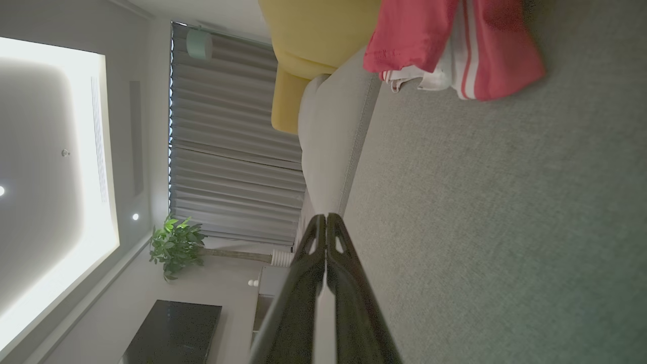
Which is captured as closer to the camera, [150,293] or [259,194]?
[150,293]

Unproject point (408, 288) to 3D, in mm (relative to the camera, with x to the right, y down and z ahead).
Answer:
(67, 69, 197)

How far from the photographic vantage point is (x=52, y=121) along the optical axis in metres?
2.06

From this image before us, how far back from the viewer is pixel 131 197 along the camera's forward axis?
331.5 cm

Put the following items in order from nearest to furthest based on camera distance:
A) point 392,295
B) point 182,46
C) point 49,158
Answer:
point 392,295 → point 49,158 → point 182,46

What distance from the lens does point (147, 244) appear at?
3.68 metres

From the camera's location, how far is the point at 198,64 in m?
3.16

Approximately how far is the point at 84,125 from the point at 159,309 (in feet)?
6.61

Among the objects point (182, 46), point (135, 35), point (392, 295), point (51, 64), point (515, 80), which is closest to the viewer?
point (515, 80)

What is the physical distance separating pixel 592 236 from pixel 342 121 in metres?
0.58

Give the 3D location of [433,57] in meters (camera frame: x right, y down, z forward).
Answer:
(0.065, -0.086, 0.146)

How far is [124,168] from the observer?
306.4 cm

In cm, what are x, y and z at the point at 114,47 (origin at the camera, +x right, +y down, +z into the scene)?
(-216.6, -160.6, 247.0)

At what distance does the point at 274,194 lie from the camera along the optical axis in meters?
3.96

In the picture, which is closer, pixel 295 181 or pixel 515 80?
pixel 515 80

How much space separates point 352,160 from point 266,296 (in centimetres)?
259.2

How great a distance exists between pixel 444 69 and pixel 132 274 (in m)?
3.93

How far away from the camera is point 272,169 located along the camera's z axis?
3792 millimetres

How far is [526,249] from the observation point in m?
0.12

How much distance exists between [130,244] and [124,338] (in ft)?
5.21

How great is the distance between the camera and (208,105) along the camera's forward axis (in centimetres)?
335.5

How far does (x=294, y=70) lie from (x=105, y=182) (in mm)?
2473

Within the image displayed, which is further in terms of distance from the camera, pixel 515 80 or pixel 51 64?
pixel 51 64
